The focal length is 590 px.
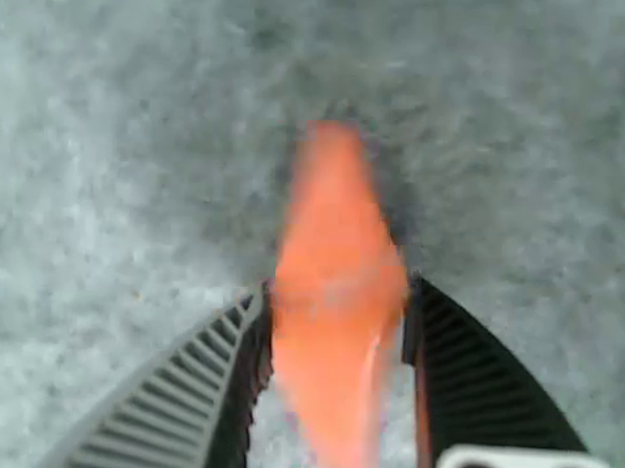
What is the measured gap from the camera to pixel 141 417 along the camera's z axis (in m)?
0.087

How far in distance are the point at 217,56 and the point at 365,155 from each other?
32 mm

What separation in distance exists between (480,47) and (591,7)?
0.019 metres

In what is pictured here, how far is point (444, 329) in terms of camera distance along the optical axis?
0.104 m

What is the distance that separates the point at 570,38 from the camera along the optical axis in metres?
0.097

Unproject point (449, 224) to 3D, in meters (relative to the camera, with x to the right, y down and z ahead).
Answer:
(0.026, -0.002, 0.111)

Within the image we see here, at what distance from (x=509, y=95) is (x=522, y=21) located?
0.041 feet

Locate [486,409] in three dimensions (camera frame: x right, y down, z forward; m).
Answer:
(0.025, 0.026, 0.087)

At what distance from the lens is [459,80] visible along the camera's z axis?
0.101m

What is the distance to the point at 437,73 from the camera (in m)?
0.101

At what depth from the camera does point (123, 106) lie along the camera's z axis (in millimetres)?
108

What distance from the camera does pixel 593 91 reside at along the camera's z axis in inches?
3.94

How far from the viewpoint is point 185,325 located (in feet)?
0.403

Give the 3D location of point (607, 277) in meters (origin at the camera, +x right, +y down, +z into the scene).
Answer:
(0.057, 0.008, 0.112)

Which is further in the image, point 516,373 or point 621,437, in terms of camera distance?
point 621,437

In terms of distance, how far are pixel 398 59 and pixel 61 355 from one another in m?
0.092

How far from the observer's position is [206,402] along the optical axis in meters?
0.090

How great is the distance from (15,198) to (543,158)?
0.100 m

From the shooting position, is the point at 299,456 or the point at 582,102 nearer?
the point at 582,102

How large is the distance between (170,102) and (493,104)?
5.8cm
